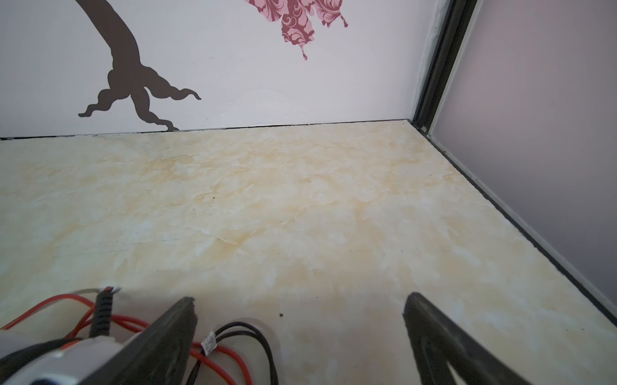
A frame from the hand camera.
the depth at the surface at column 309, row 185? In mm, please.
306 mm
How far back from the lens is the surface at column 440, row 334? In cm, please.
7.2 cm
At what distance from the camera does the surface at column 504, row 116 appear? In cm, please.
32.2 cm
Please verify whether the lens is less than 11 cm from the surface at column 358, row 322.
nope
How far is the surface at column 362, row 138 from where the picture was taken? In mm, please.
404 mm
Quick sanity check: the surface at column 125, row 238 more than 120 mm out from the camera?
yep
